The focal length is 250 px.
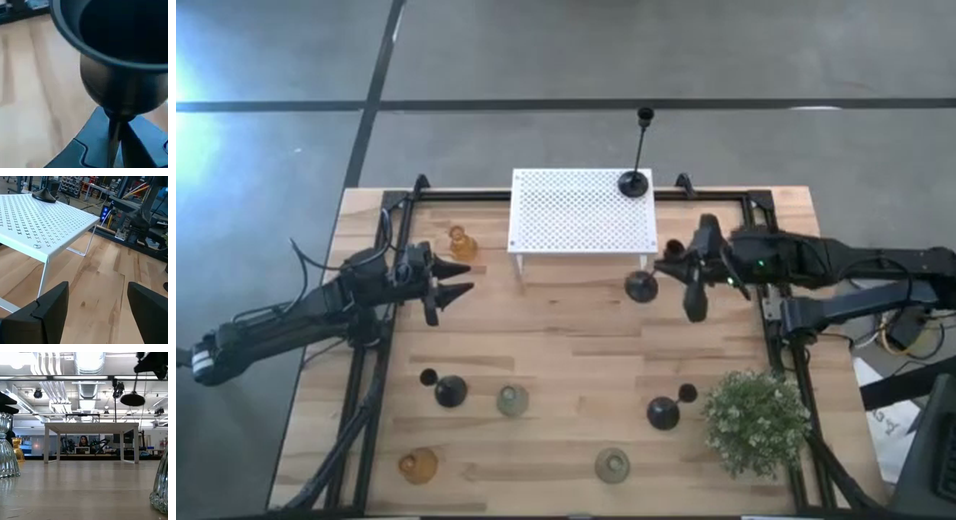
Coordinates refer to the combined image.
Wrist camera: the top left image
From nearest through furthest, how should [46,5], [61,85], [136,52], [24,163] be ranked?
[136,52] → [24,163] → [61,85] → [46,5]

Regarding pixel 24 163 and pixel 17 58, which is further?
pixel 17 58

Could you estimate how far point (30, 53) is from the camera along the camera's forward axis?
0.576 metres

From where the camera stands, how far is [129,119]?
89mm

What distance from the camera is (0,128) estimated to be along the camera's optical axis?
0.446 m

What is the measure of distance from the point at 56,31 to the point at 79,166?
58.8cm

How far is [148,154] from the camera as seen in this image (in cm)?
6.7

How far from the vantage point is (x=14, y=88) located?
507mm

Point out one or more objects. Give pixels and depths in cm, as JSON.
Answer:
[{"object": "cup", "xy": [146, 13], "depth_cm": 8.6}]

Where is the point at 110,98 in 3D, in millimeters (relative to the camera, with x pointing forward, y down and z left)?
(76, 4, -8)

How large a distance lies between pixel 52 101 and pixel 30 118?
5.0 centimetres

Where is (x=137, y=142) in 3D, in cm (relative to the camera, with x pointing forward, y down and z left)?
(7.6, 1.8, -1.6)

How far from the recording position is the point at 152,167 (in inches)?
2.51

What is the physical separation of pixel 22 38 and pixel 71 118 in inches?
11.04

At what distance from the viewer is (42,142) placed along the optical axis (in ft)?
1.372

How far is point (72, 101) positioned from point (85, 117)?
0.044m

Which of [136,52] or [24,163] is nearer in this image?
[136,52]

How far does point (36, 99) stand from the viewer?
1.579ft
